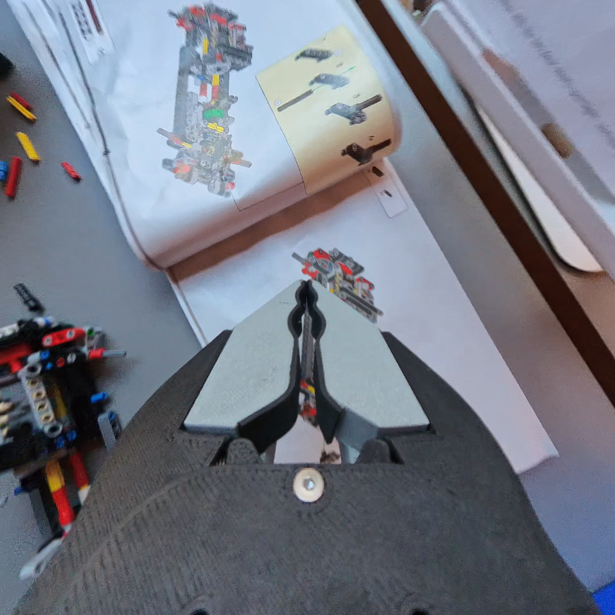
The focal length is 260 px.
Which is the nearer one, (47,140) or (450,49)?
(450,49)

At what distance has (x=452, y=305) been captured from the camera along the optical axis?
194mm

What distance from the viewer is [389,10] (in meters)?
0.21

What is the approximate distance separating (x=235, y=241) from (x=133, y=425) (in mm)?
155

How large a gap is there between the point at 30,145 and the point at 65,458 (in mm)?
244

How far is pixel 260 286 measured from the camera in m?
0.20

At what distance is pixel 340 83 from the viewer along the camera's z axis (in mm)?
167

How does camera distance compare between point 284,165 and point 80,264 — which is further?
point 80,264

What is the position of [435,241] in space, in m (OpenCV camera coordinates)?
(0.097, -0.050, 0.196)

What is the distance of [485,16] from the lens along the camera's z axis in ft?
0.41

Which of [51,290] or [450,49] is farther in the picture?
[51,290]

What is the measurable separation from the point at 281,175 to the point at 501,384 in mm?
218

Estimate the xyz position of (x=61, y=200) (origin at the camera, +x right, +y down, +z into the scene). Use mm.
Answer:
(-194, -84, 204)

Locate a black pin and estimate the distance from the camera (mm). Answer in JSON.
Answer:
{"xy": [28, 296], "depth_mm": 197}

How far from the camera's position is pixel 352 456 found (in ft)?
0.58

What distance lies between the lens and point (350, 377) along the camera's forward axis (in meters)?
0.08

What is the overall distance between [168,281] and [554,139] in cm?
24.8

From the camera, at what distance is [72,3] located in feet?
0.66
